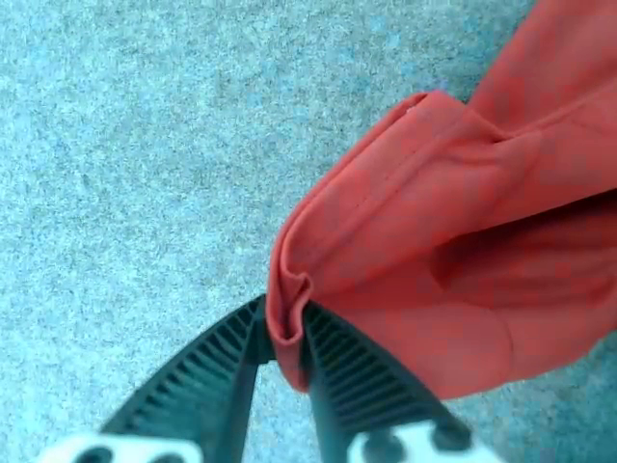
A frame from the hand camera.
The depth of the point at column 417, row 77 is 21 cm.
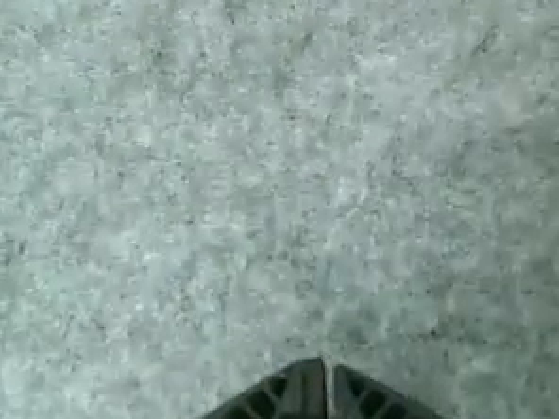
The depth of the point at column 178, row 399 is 15 cm.
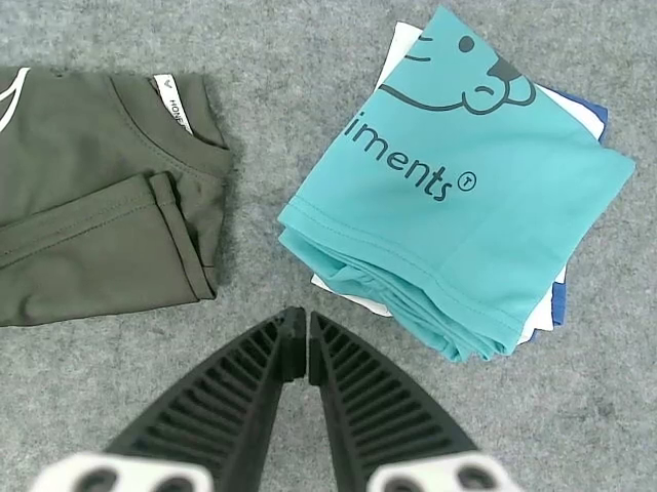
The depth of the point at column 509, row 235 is 26 cm.
